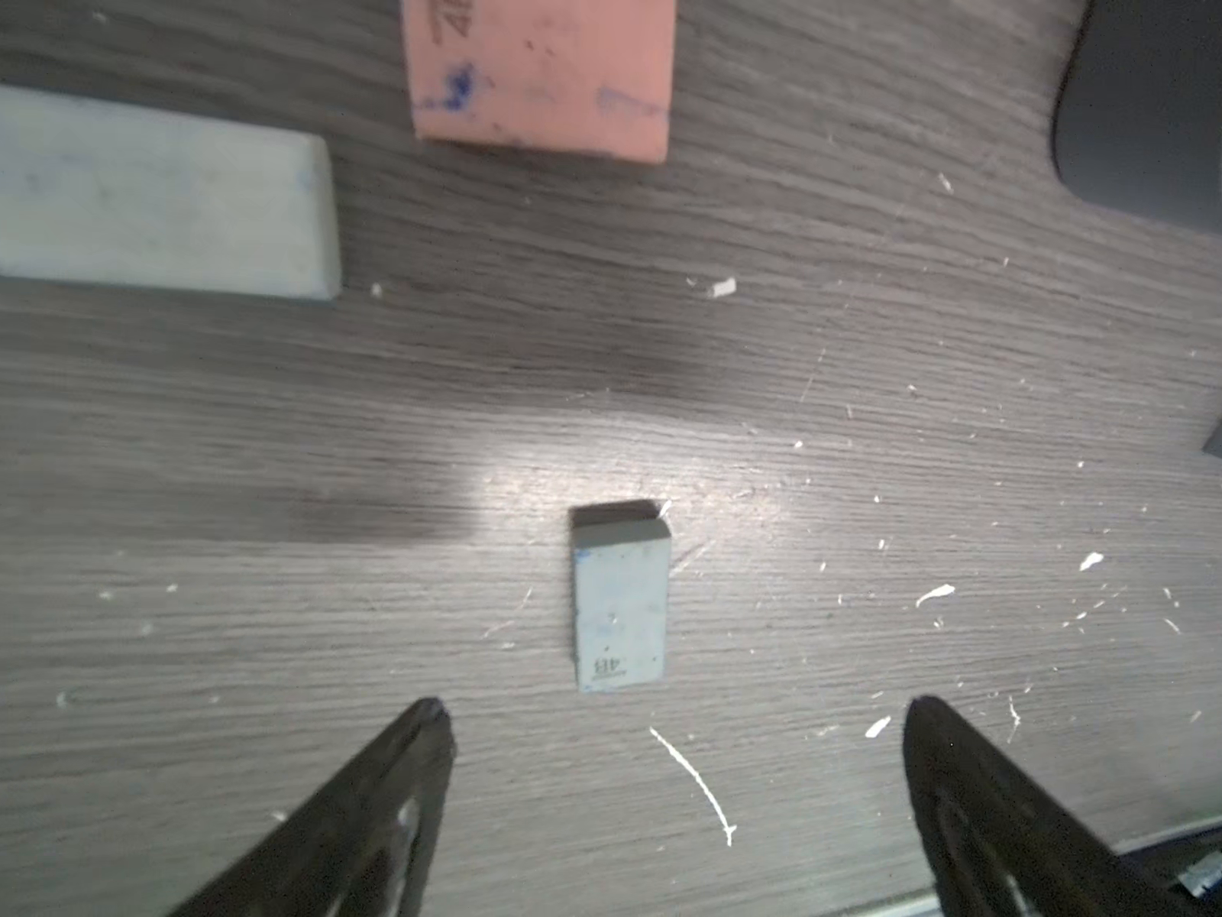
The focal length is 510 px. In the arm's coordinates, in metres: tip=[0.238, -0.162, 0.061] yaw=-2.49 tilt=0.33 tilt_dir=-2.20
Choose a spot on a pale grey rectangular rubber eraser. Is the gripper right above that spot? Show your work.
Pale grey rectangular rubber eraser: at (621, 552)
Going straight down, the gripper lands at: (618, 591)
Offset right in the picture ~ 0.001 m
Offset up in the picture ~ 0.010 m
Picture right, in the arm's axes = (cos(yaw), sin(yaw)) = (cos(-2.49), sin(-2.49)) = (-0.795, -0.606)
Picture up, in the arm's axes = (-sin(yaw), cos(yaw)) = (0.606, -0.795)
Move = offset right * picture right + offset up * picture up = 0.001 * (-0.795, -0.606) + 0.010 * (0.606, -0.795) = (0.005, -0.009) m
Goal = tip + move = (0.238, -0.162) + (0.005, -0.009) = (0.243, -0.171) m
Distance to move = sqrt(0.005**2 + (-0.009)**2) = 0.010 m
Lined up (within 0.02 m)? 0.010 < 0.02, so yes
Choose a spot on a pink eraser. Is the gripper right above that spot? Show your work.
Pink eraser: at (550, 74)
Going straight down, the gripper lands at: (618, 591)
Offset right in the picture ~ -0.008 m
Offset up in the picture ~ 0.105 m
Picture right, in the arm's axes = (cos(yaw), sin(yaw)) = (cos(-2.49), sin(-2.49)) = (-0.795, -0.606)
Picture up, in the arm's axes = (-sin(yaw), cos(yaw)) = (0.606, -0.795)
Move = offset right * picture right + offset up * picture up = -0.008 * (-0.795, -0.606) + 0.105 * (0.606, -0.795) = (0.070, -0.079) m
Goal = tip + move = (0.238, -0.162) + (0.070, -0.079) = (0.308, -0.241) m
Distance to move = sqrt(0.070**2 + (-0.079)**2) = 0.106 m
Lined up (within 0.02 m)? 0.106 >= 0.02, so no
